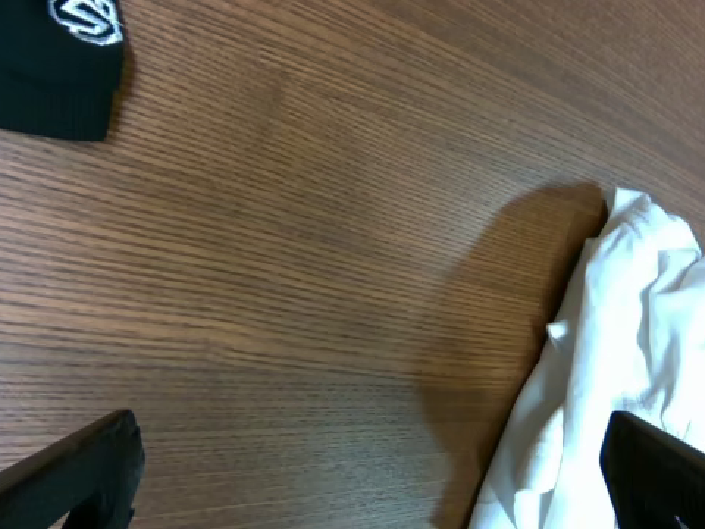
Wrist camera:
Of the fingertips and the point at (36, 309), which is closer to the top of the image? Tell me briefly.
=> The point at (36, 309) is closer to the top edge than the fingertips.
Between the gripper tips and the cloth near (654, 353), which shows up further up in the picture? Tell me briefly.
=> The cloth near (654, 353) is further up in the picture.
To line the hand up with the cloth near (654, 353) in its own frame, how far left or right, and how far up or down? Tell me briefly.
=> Shift 13.5 cm right and 6.6 cm down.
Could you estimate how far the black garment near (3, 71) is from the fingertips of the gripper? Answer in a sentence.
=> From the fingertips, the distance to the black garment near (3, 71) comes to 12.0 cm.
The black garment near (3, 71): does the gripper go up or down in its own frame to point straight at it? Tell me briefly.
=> Move up.
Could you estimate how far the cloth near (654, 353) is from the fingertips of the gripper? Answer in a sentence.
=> From the fingertips, the distance to the cloth near (654, 353) comes to 19.0 cm.
